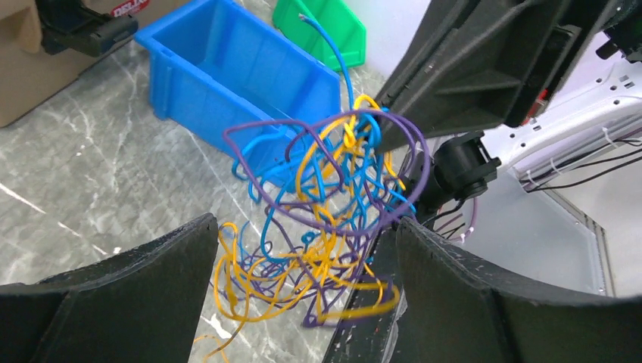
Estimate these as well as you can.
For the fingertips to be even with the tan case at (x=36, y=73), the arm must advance 8 inches.
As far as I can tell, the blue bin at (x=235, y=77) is 20 inches from the camera.
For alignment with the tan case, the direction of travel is left.
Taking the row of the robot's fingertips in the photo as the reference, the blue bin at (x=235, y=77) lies above it.
